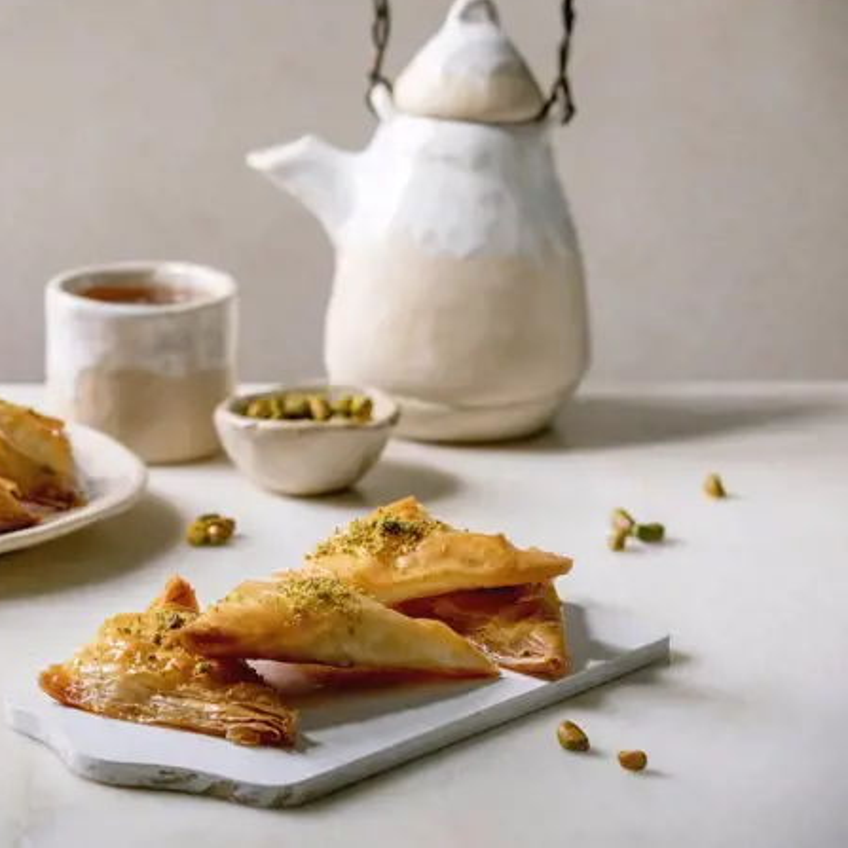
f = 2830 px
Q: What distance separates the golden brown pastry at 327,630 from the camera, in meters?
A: About 0.997 m.
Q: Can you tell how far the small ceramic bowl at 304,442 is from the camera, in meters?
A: About 1.240 m.
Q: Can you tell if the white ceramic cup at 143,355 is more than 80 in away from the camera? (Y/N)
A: N.
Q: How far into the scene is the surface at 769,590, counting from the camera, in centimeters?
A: About 114.1 cm.
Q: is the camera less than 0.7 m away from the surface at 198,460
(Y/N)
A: N.
